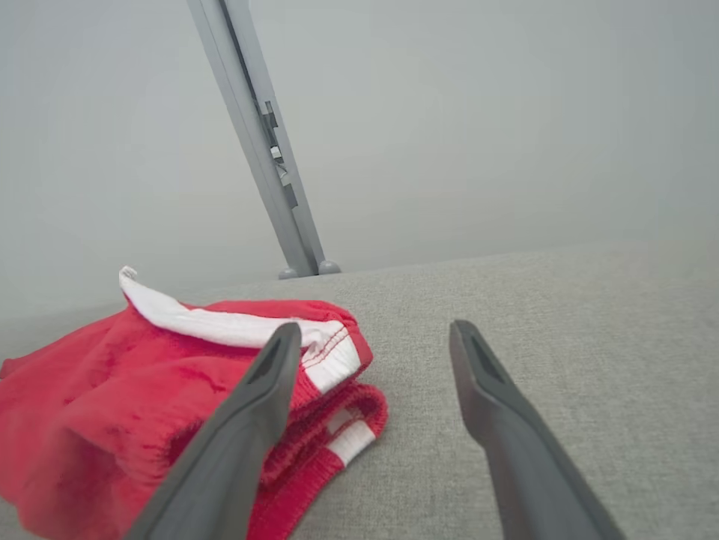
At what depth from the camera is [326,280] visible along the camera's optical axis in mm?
337

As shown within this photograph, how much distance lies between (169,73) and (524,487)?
651 mm

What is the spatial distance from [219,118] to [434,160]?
0.32 metres

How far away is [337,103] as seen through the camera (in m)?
0.53

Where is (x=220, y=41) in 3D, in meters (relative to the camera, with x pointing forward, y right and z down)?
(0.521, -0.187, -0.307)

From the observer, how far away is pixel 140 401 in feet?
0.39

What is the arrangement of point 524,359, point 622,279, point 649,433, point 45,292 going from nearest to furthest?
point 649,433 → point 524,359 → point 622,279 → point 45,292

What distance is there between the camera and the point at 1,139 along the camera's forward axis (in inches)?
25.00

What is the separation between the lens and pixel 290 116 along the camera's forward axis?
554 mm

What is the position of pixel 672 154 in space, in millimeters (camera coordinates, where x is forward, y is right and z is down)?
(468, 406, -151)

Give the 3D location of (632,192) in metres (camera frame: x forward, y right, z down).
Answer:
(0.501, 0.377, -0.108)

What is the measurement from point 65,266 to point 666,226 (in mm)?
1069

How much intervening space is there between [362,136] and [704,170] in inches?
18.09

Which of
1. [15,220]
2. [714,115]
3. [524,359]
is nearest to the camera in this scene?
[524,359]

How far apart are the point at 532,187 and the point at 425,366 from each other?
0.42m

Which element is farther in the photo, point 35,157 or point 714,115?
point 35,157

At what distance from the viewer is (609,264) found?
0.875 ft

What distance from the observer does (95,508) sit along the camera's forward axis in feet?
0.41

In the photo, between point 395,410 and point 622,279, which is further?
point 622,279

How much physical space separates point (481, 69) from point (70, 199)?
710 millimetres

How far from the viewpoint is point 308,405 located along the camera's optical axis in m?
0.14

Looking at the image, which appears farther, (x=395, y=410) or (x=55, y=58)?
(x=55, y=58)

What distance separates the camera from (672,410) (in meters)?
0.15
